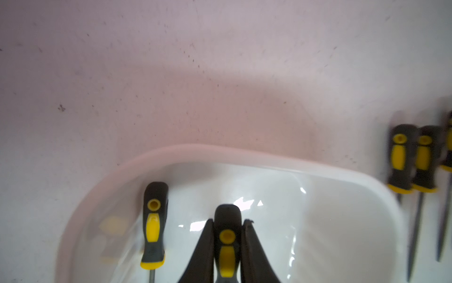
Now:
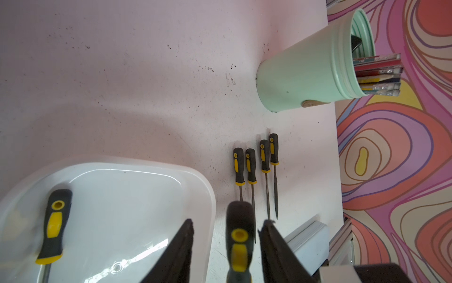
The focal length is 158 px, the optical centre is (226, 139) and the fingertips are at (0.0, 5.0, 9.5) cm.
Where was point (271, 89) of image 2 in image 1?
out of view
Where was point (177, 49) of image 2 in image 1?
out of view
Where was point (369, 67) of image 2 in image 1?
out of view
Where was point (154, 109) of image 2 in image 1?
[264, 61]
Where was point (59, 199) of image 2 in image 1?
[155, 197]
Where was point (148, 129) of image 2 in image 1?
[255, 95]
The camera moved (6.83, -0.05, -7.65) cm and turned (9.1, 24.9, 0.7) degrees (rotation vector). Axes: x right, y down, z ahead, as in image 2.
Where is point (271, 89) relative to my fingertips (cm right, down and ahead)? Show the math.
Same point in image 1: out of view, so can't triangulate
Estimated depth ≈ 29.4 cm
Right of the camera ≈ 8.3 cm
Down from the camera ≈ -8.7 cm
From the fingertips = (right, down, depth) - fingertips = (8.3, -8.7, 29.4) - (0.0, 5.0, 9.5) = (8.3, -13.7, 19.9) cm
Between the fingers? no
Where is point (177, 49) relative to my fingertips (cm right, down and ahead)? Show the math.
Same point in image 1: out of view, so can't triangulate
Estimated depth ≈ 23.0 cm
Right of the camera ≈ -7.1 cm
Down from the camera ≈ -12.2 cm
From the fingertips = (right, down, depth) - fingertips = (-7.1, -12.2, 23.0) - (0.0, 5.0, 9.5) = (-7.1, -17.2, 13.5) cm
Between the fingers? no
